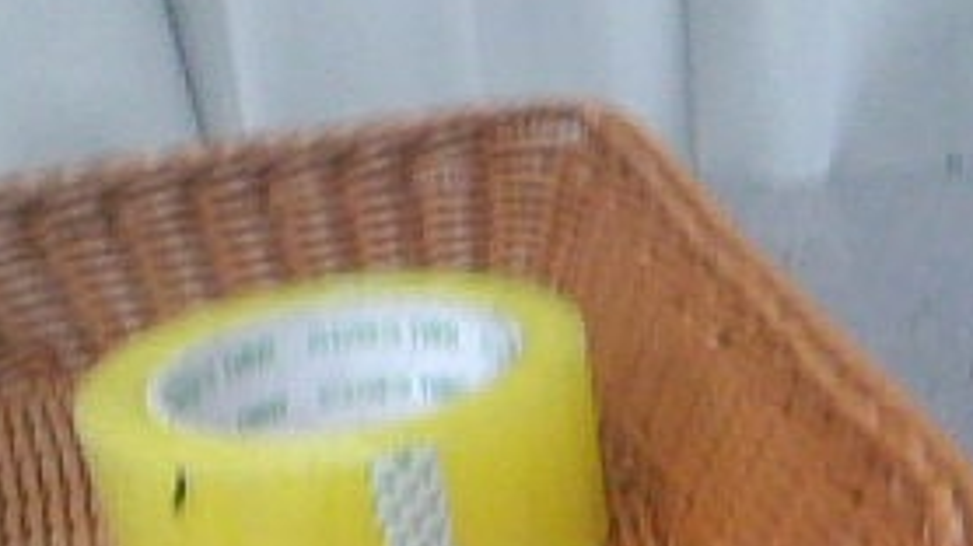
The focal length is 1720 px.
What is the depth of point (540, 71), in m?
0.653
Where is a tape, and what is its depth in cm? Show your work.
Location: (348, 463)
Edges: (102, 521), (595, 431)
Size in the image = sqrt((595 - 102)^2 + (521 - 431)^2) = 501 px
Real size: about 10.3 cm
Distance = focal length * real size / size in the image = 1720 * 10.3 / 501 = 35.4 cm
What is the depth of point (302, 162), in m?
0.527
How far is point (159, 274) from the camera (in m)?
0.521
